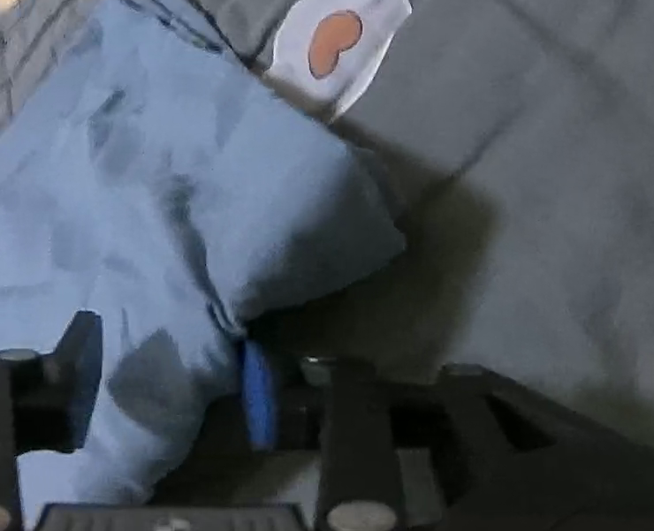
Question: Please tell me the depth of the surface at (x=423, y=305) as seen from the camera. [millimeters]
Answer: 166 mm

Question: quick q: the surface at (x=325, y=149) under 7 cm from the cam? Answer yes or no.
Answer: no

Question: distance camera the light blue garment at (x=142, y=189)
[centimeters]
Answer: 19.1 cm

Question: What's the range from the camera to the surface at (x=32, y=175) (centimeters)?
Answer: 25.2 cm

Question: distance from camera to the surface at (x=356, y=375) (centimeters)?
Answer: 10.4 cm

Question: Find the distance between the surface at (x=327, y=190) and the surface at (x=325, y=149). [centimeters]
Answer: 1.0 cm

